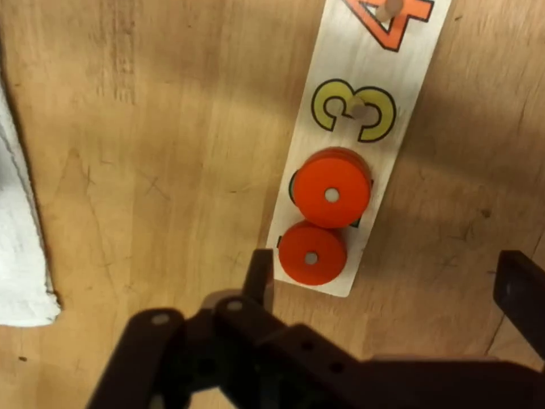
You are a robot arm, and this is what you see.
Input: Which one is more distant from the lens: the surface at (469, 109) or the surface at (327, 388)? Answer in a sentence.
Output: Between the surface at (469, 109) and the surface at (327, 388), the greater distance from the camera belongs to the surface at (469, 109).
Input: Distance from the surface at (327, 388) to the surface at (271, 337)? Answer in a sentence.
Output: Between the surface at (271, 337) and the surface at (327, 388), the distance is 0.8 inches.
Input: Camera distance of the surface at (140, 229)? Tell me briefly.
Output: The depth of the surface at (140, 229) is 10.2 inches.
Input: How far apart, point to point, are the surface at (469, 109) and the surface at (140, 229)? Answer in a sentence.
Output: In the real scene, the surface at (469, 109) and the surface at (140, 229) are separated by 7.7 inches, point to point.
Input: Find the distance between the surface at (271, 337) and the camera. Answer in a sentence.
Output: From where the picture was taken, the surface at (271, 337) is about 3.7 inches away.
Input: does the surface at (251, 212) sit further than 7 inches away from the lens
Output: Yep.
Input: Taking 20 inches as the threshold, is the surface at (59, 72) beyond it from the camera?
Output: Nope.
